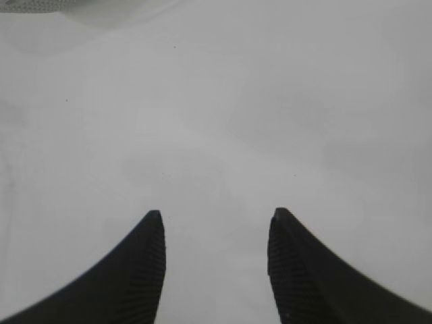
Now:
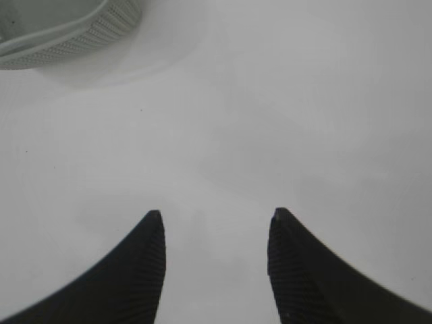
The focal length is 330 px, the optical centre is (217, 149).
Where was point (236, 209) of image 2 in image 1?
[283, 146]
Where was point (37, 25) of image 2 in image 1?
out of view
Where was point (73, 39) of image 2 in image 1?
out of view
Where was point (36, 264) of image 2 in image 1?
[90, 208]
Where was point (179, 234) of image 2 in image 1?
[224, 175]
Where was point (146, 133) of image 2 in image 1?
[182, 72]
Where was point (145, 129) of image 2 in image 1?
[181, 67]
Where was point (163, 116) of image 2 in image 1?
[198, 51]
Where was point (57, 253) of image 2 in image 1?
[108, 198]
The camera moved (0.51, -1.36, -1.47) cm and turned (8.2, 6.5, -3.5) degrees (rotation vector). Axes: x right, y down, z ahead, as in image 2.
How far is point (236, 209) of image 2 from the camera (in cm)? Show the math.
Match in image 1: (283, 146)
Lens distortion: small
With the camera's turn undone = (283, 146) rotated by (-8.2, -6.5, 3.5) degrees = (244, 196)
Disparity in y = 196 - 209 = -13 px
Pixels from centre = 196 - 149 = 47 px
Depth = (focal length * move down - pixels from centre * move ahead) / disparity = (330 * (-1.36) - 47 * (-1.47)) / (-13) = (-448.8 - (-69.09)) / (-13) = -379.71 / (-13) = 29.2 cm
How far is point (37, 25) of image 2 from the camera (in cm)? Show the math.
Match in image 1: out of view, so can't triangulate
Estimated depth ≈ 29.4 cm
